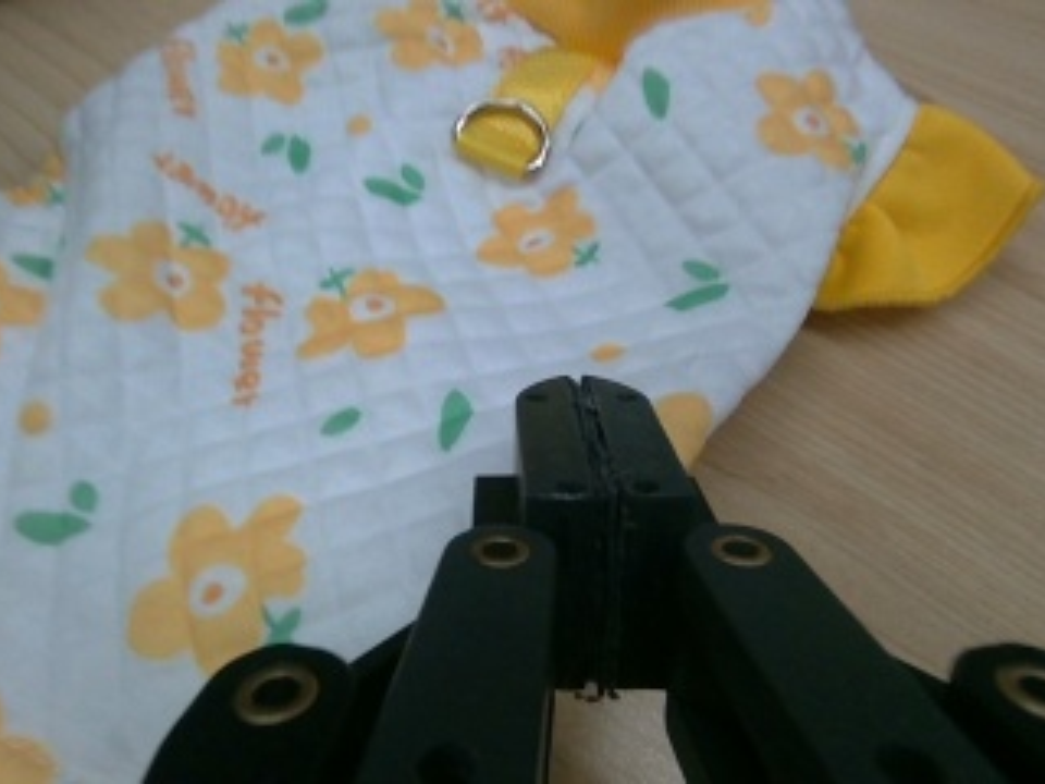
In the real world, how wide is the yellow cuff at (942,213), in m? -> 0.029
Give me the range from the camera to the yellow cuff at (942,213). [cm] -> 16.7
